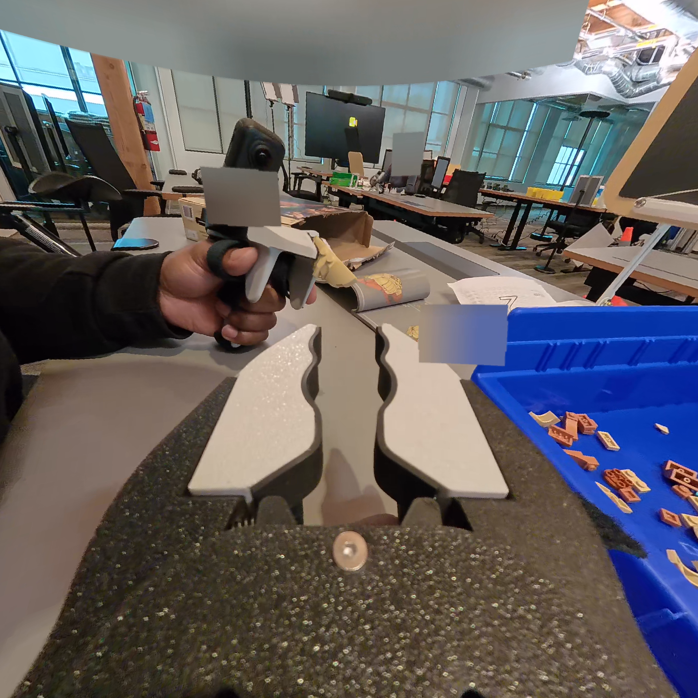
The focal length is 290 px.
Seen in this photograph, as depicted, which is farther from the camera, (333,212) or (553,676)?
(333,212)

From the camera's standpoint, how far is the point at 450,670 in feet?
0.126

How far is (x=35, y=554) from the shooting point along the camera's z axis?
0.471 feet

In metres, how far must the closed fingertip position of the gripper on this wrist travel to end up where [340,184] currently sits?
4.158

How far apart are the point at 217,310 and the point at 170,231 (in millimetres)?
516

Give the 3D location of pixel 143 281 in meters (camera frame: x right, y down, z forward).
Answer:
(-0.179, -0.059, 0.255)

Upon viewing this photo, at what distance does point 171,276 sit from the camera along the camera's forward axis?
0.817 feet

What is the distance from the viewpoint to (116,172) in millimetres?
1901

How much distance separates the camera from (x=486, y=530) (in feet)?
0.185

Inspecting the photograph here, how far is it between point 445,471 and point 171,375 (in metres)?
0.263

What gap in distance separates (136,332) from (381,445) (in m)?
0.282

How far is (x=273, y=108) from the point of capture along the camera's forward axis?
4.883 m

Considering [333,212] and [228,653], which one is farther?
[333,212]

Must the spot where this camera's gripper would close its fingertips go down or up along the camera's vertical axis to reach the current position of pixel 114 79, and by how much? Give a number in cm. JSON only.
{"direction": "up", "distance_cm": 192.0}

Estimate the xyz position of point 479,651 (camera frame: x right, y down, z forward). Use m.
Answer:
(0.018, 0.041, 0.040)

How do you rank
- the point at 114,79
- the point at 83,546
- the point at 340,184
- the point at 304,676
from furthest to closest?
the point at 340,184, the point at 114,79, the point at 83,546, the point at 304,676

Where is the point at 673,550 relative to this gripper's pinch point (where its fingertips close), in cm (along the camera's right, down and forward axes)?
(17.4, 11.8, 1.3)

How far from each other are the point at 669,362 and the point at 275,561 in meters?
0.358

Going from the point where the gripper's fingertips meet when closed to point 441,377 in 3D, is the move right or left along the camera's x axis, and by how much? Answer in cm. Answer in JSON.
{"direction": "right", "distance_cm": 3.1}

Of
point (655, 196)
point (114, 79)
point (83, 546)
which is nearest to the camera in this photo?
point (83, 546)

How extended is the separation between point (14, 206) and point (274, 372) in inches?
26.95

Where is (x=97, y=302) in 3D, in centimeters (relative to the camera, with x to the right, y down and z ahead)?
(-21.3, -3.9, 24.8)

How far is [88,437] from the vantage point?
20.0cm

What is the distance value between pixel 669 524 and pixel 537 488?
0.697 ft

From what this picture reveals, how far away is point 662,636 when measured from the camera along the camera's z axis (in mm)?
112

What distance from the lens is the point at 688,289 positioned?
1140 millimetres

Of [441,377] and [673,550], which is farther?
[673,550]
